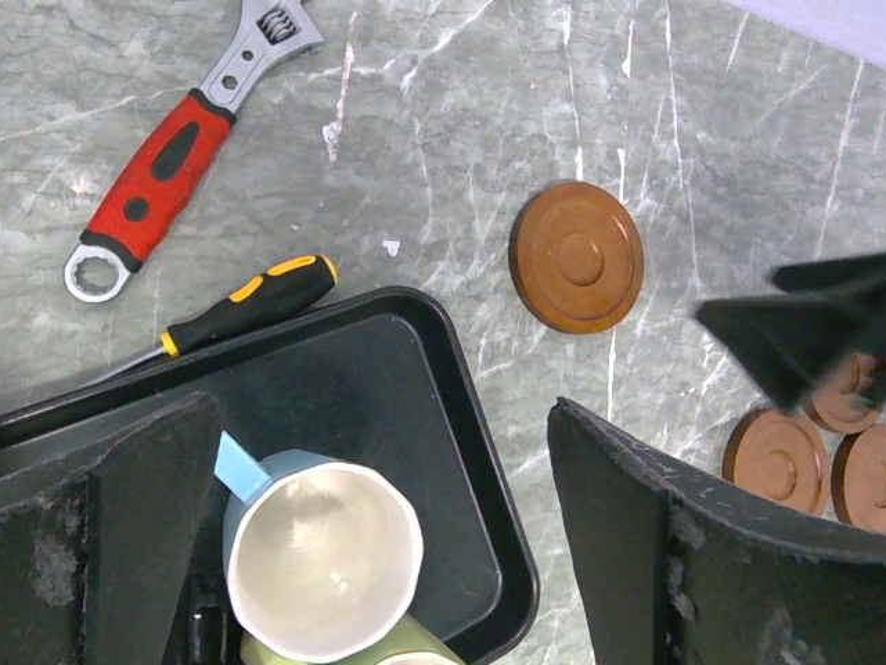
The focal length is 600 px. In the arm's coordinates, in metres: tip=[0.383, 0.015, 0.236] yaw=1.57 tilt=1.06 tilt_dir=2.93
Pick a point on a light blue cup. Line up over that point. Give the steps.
Light blue cup: at (323, 536)
Spot straight below the gripper: (264, 412)
Gap right in the picture ≈ 0.033 m
Gap up in the picture ≈ -0.070 m
Picture right, in the arm's axes = (cos(yaw), sin(yaw)) = (cos(1.57), sin(1.57)) = (0.001, 1.000)
Picture up, in the arm's axes = (-sin(yaw), cos(yaw)) = (-1.000, 0.001)
Move = gap right · picture right + gap up · picture up = 0.033 · (0.001, 1.000) + (-0.070) · (-1.000, 0.001) = (0.070, 0.033) m
Goal = tip + move = (0.383, 0.015) + (0.070, 0.033) = (0.453, 0.048) m
Distance to move = √(0.070² + 0.033²) = 0.077 m
Lined up before the move (within 0.02 m)? 0.077 ≥ 0.02, so no
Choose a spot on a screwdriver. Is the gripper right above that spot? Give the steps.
Screwdriver: at (295, 283)
Spot straight below the gripper: (264, 412)
Gap right in the picture ≈ 0.010 m
Gap up in the picture ≈ 0.072 m
Picture right, in the arm's axes = (cos(yaw), sin(yaw)) = (cos(1.57), sin(1.57)) = (0.001, 1.000)
Picture up, in the arm's axes = (-sin(yaw), cos(yaw)) = (-1.000, 0.001)
Move = gap right · picture right + gap up · picture up = 0.010 · (0.001, 1.000) + 0.072 · (-1.000, 0.001) = (-0.072, 0.010) m
Goal = tip + move = (0.383, 0.015) + (-0.072, 0.010) = (0.311, 0.025) m
Distance to move = √((-0.072)² + 0.010²) = 0.073 m
Lined up (within 0.02 m)? 0.073 ≥ 0.02, so no
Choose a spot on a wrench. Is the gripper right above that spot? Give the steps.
Wrench: at (151, 190)
Spot straight below the gripper: (264, 412)
Gap right in the picture ≈ -0.069 m
Gap up in the picture ≈ 0.119 m
Picture right, in the arm's axes = (cos(yaw), sin(yaw)) = (cos(1.57), sin(1.57)) = (0.001, 1.000)
Picture up, in the arm's axes = (-sin(yaw), cos(yaw)) = (-1.000, 0.001)
Move = gap right · picture right + gap up · picture up = -0.069 · (0.001, 1.000) + 0.119 · (-1.000, 0.001) = (-0.119, -0.069) m
Goal = tip + move = (0.383, 0.015) + (-0.119, -0.069) = (0.264, -0.054) m
Distance to move = √((-0.119)² + (-0.069)²) = 0.138 m
Lined up (within 0.02 m)? 0.138 ≥ 0.02, so no
